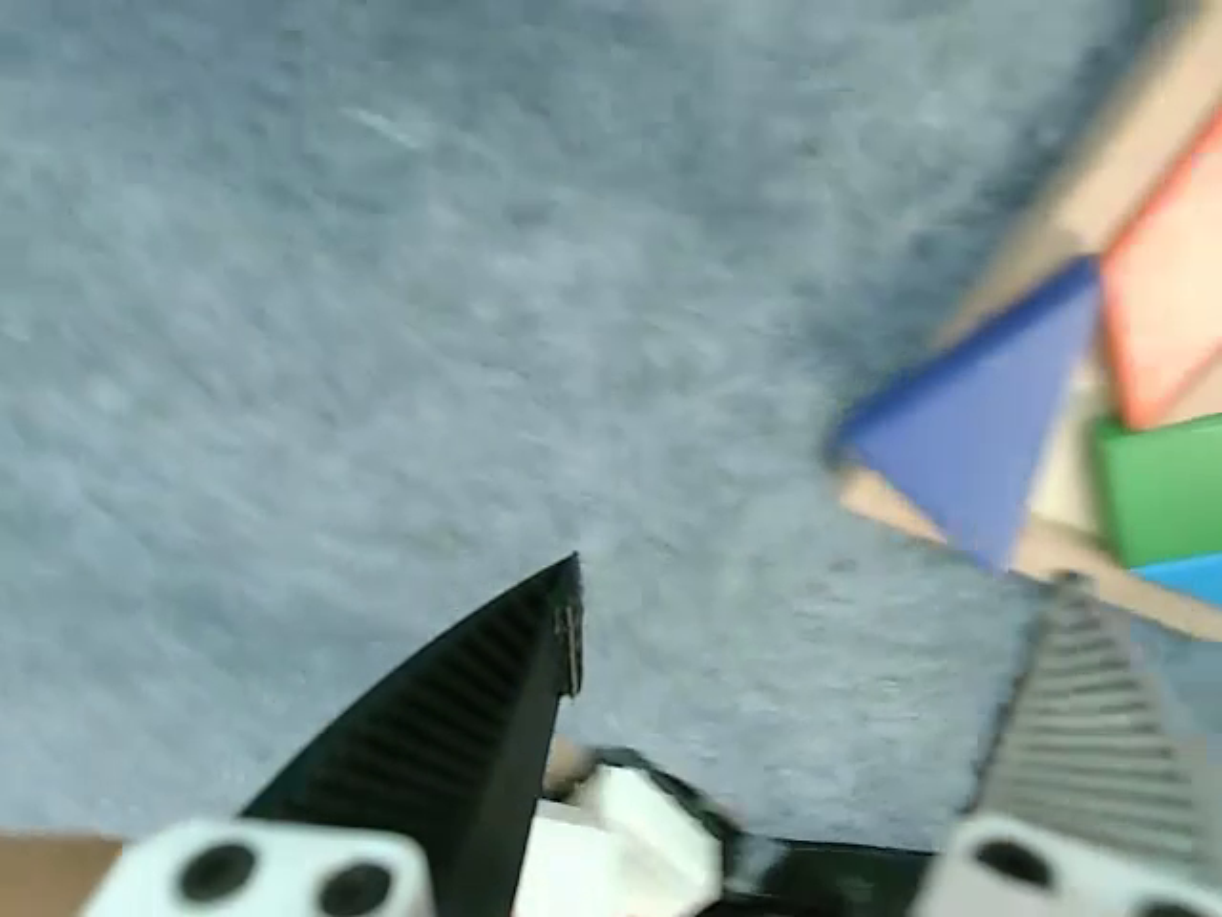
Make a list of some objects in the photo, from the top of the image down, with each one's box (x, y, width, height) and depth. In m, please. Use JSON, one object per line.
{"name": "wooden puzzle tray", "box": [840, 0, 382, 640], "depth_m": 0.120}
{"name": "orange block", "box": [1102, 107, 120, 323], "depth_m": 0.136}
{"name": "blue triangle block", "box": [836, 258, 266, 311], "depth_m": 0.153}
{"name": "green block", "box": [1094, 415, 128, 152], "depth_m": 0.158}
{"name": "blue triangle block", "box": [1132, 554, 90, 52], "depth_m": 0.171}

